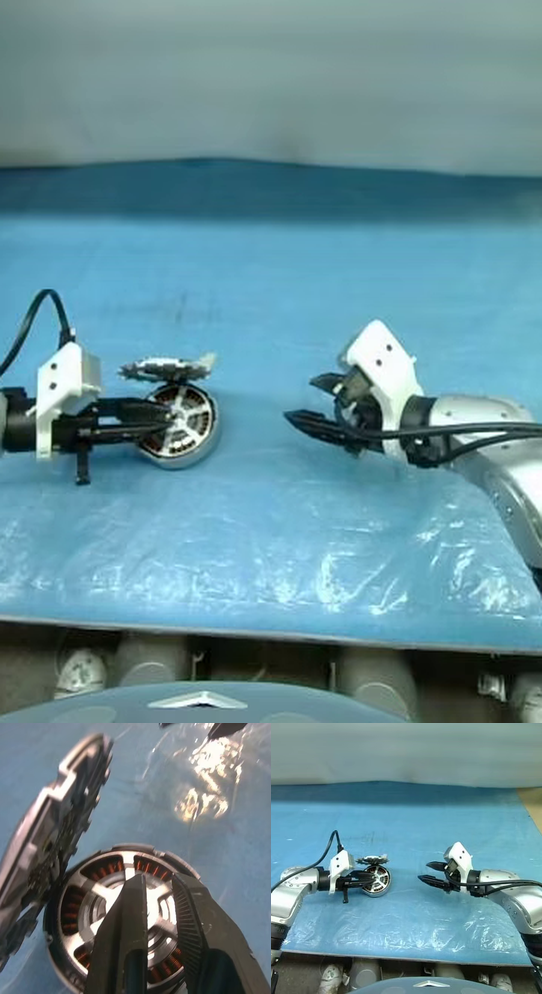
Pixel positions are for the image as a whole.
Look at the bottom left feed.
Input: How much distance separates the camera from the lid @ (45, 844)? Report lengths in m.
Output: It's roughly 0.074 metres from the lens.
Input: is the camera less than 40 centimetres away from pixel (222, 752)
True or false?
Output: True
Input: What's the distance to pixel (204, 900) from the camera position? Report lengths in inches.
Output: Pixel (204, 900) sits about 3.0 inches away.
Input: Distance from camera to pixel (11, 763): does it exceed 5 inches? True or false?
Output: True
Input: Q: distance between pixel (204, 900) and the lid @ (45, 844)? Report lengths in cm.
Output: Close to 5.6 centimetres.
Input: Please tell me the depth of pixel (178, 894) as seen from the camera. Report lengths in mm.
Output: About 87 millimetres.
